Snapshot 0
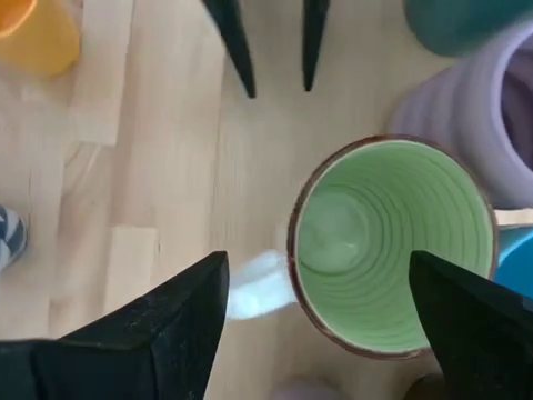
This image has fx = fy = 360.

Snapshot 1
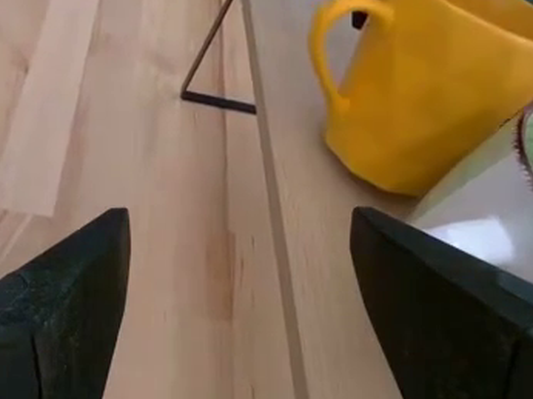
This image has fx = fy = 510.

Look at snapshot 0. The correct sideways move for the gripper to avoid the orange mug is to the right.
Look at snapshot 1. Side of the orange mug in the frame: right.
